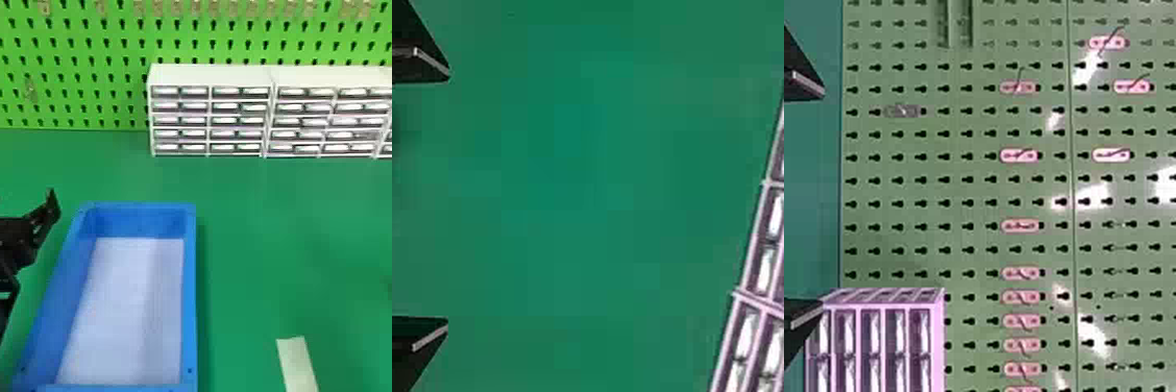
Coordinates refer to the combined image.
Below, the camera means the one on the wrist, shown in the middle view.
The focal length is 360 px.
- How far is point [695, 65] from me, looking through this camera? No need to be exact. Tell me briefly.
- I'd estimate 43 cm.
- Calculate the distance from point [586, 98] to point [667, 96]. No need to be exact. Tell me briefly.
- Looks like 10 cm.
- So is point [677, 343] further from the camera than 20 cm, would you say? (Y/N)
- Y.
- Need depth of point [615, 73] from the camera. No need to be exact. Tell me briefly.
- 39 cm, roughly.
